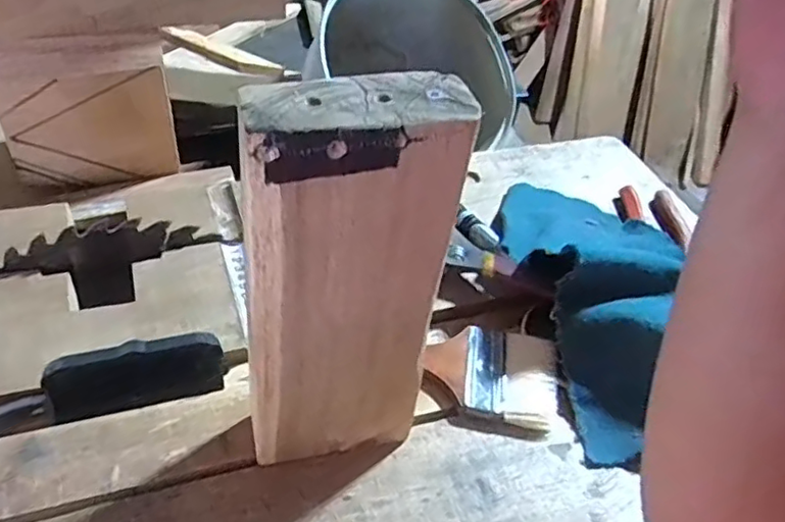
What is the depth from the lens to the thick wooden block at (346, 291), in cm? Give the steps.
Edges: (359, 74), (372, 439)
True span across the view ~ 19.3 cm
Span in the image = sqrt((372 - 359)**2 + (439 - 74)**2) = 365 px
Focal length ~ 640 px
Depth = focal length * true span / span in the image = 640 * 19.3 / 365 = 33.8 cm
